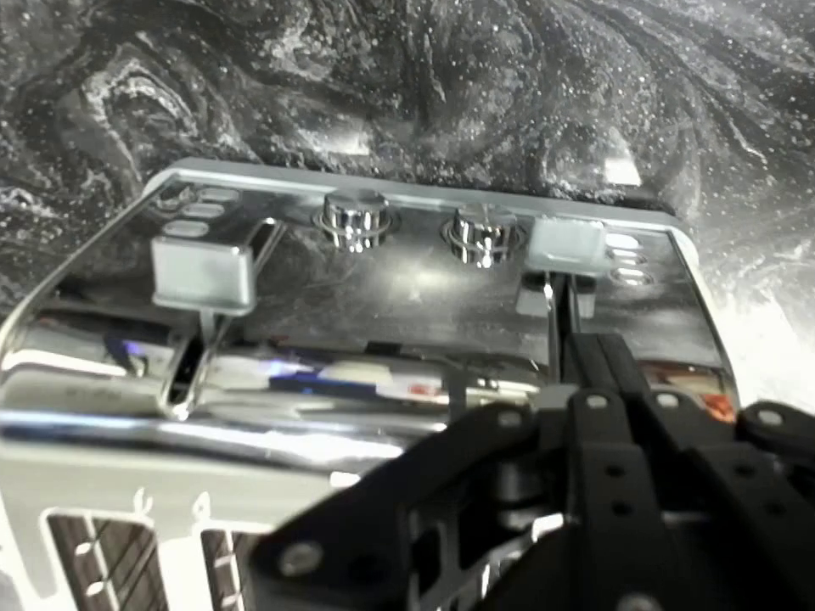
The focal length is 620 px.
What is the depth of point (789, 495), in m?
0.092
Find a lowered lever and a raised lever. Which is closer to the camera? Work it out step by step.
Lowered lever: pixel (568, 244), depth ≈ 27.2 cm
Raised lever: pixel (203, 273), depth ≈ 19.4 cm
Depths: 19.4 < 27.2
Closer: raised lever
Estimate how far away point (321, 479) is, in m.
0.192
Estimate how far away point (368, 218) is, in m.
0.264
